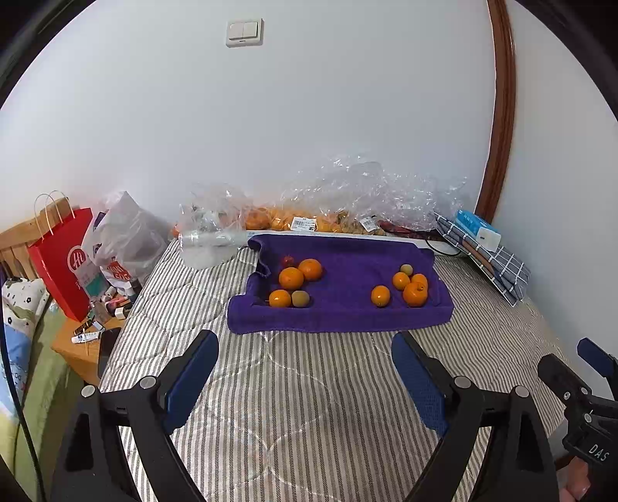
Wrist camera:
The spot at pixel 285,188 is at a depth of 588 millimetres.
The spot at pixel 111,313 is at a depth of 501 millimetres.
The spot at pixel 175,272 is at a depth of 423 millimetres.
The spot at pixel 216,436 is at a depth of 199 millimetres.
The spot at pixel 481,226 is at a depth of 491 millimetres.
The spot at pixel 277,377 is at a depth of 273 millimetres.
